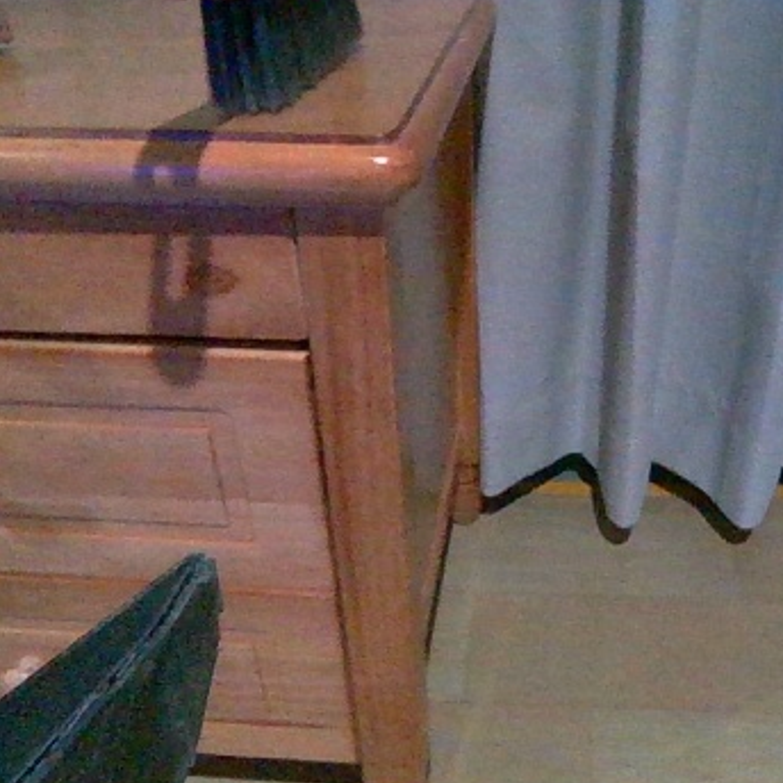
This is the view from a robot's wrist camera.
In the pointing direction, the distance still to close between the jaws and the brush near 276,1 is 367 millimeters.
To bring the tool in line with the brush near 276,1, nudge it left.
